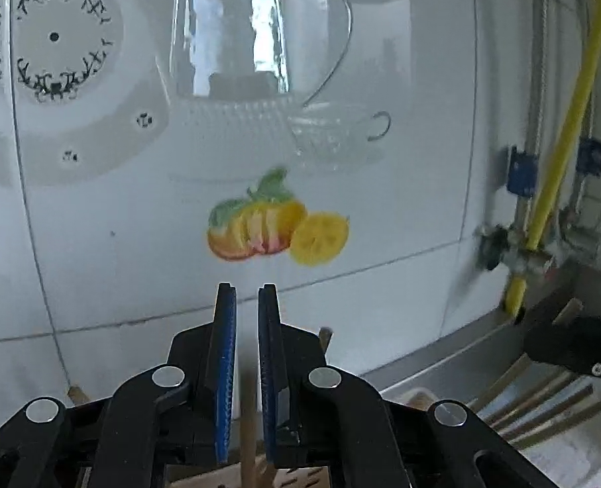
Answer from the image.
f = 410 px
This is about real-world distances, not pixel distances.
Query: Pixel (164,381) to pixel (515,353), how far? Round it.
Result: ~20 in
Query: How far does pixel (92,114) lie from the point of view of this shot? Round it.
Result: That's 7 in.
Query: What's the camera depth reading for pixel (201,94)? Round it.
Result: 8 in or so.
